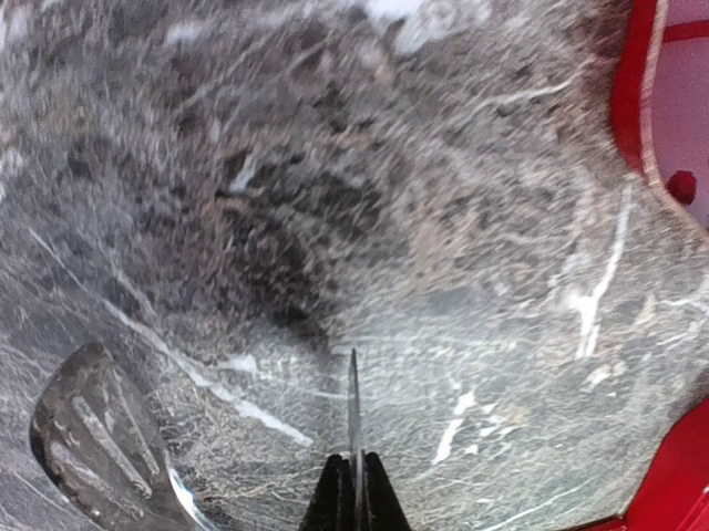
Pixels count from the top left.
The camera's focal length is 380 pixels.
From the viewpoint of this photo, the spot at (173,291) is 9.9 centimetres away.
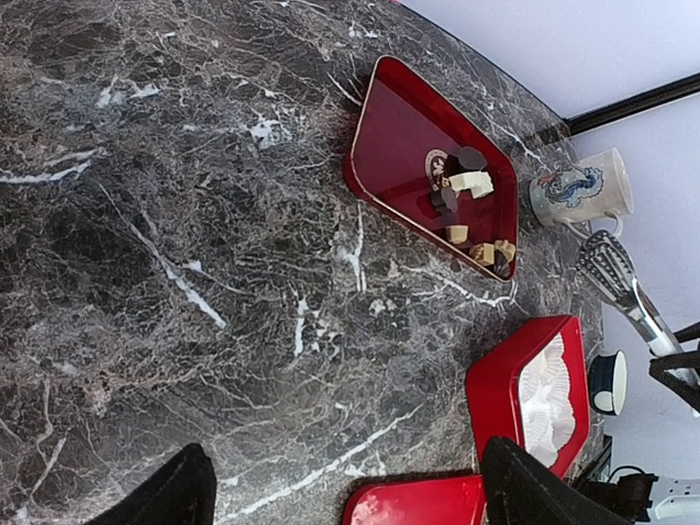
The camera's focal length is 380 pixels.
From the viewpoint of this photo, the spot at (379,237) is 31.0 centimetres away.
